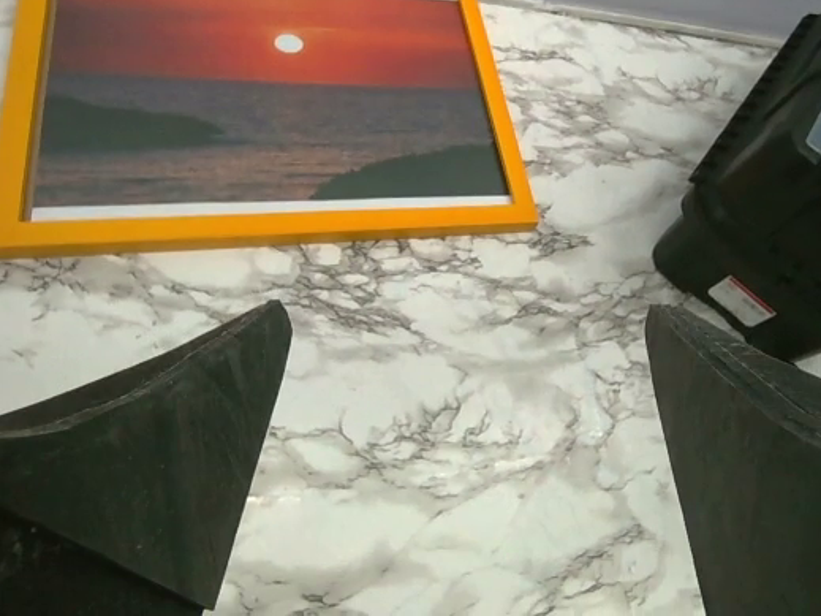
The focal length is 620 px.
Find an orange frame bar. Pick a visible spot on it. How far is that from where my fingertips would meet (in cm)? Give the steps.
Where the fingertips would meet: pixel (471, 321), depth ~ 14.9 cm
Orange frame bar: pixel (13, 236), depth ~ 44.3 cm
Ahead = object depth - fingertip depth = 44.3 - 14.9 = 29.4 cm
Right of the fingertips ~ -34.4 cm
Down from the fingertips ~ -2.4 cm
Straight-line distance = sqrt(ahead**2 + right**2 + down**2) = sqrt(29.4**2 + (-34.4)**2 + (-2.4)**2) = 45.3 cm
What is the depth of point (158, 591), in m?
0.09
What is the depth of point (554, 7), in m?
0.78
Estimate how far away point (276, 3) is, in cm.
63.3
